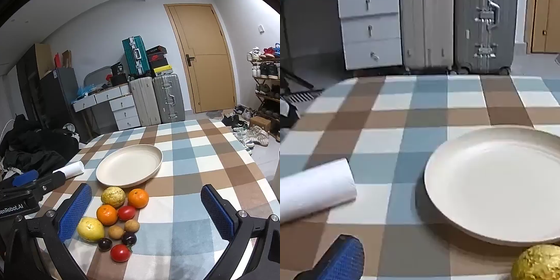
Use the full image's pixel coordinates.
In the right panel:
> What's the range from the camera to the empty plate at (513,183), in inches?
13.0 in
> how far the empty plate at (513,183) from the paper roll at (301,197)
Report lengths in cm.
22.8 cm
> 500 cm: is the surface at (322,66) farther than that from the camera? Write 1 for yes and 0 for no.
0
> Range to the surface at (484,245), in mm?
272 mm
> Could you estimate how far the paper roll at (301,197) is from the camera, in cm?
31.0 cm
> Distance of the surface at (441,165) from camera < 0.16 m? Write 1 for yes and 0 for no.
0
